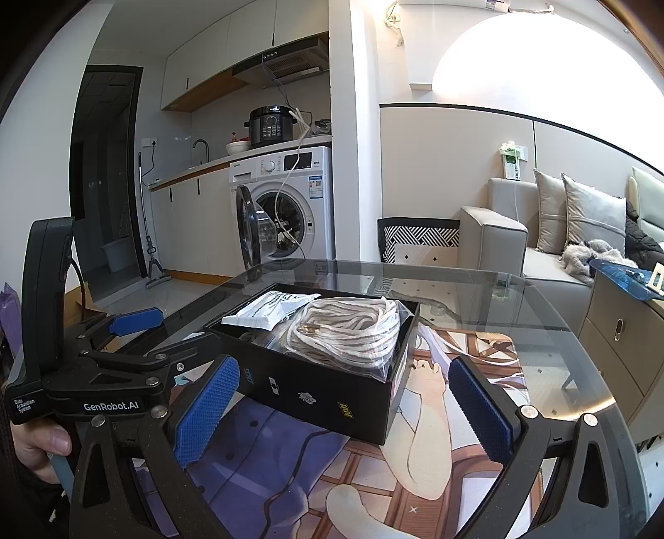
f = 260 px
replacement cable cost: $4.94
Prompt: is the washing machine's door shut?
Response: no, it's hanging open

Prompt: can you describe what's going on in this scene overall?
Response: a black gripper is reaching over a glass table that has an open black box with a bundle of white cable in it. behind it there's a small kitchen with a washing machine under the counter, and a light-coloured sofa with cushions sits off to the right.

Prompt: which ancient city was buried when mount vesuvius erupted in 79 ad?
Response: pompeii was buried by that eruption, along with nearby herculaneum.

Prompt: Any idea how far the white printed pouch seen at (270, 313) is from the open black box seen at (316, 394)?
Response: 3.1 inches.

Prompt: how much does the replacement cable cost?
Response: the replacement cable costs $4.94.

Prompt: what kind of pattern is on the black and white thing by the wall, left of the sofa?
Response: black and white zigzags

